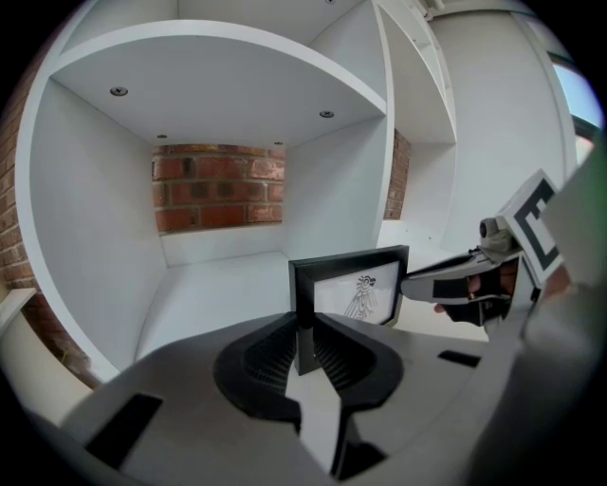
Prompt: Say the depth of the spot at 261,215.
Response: 0.390 m.

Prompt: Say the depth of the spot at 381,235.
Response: 0.618 m.

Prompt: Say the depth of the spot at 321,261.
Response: 0.110 m.

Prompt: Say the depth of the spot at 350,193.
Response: 0.153 m.

